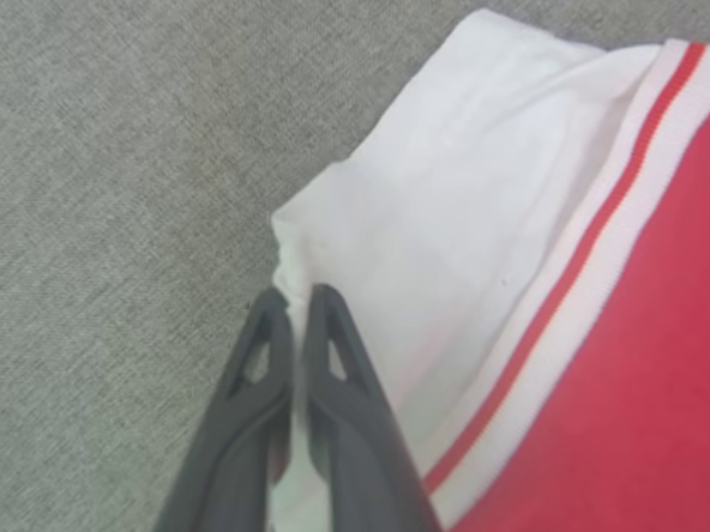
**Along the viewing direction, how far away is the point at (641, 216)?**
Approximately 15.7 centimeters.

**Estimate how far from the lens the point at (620, 68) is.**
That's 15.4 centimeters.

**How far is the point at (423, 0) from where the picture was taken?**
About 15.5 centimeters from the camera.

